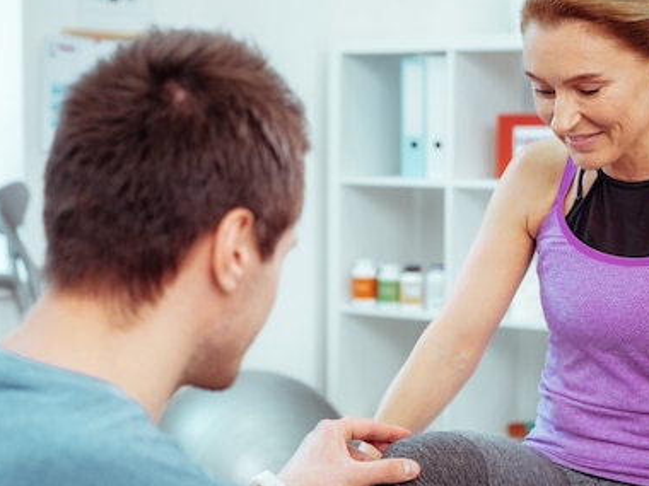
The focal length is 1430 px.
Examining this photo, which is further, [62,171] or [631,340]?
[631,340]

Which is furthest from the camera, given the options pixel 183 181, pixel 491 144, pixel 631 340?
pixel 491 144

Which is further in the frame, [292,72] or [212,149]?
[292,72]

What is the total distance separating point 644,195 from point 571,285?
130 millimetres

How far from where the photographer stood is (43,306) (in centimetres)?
89

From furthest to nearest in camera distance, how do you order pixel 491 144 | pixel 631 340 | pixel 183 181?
1. pixel 491 144
2. pixel 631 340
3. pixel 183 181

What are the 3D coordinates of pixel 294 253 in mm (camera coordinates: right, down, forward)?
(-66, 23, 3164)

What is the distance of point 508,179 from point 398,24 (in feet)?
5.21

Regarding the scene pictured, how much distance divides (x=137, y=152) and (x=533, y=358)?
2.48 m

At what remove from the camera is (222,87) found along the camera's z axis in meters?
0.89

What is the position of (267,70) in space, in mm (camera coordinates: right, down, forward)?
(-37, -111, 924)

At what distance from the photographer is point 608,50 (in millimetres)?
1520

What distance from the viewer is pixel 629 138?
156cm

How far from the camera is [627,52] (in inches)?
60.1

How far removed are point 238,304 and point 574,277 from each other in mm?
739

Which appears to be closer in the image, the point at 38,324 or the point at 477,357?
the point at 38,324

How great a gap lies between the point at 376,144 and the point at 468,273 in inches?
60.0

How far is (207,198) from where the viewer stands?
2.88ft

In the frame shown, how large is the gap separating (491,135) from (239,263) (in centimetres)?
220

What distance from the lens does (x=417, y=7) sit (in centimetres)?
325

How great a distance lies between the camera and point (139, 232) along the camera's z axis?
88 cm

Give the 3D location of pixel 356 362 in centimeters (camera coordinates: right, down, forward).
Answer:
(7, 27, 317)

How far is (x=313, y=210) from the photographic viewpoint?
317 cm
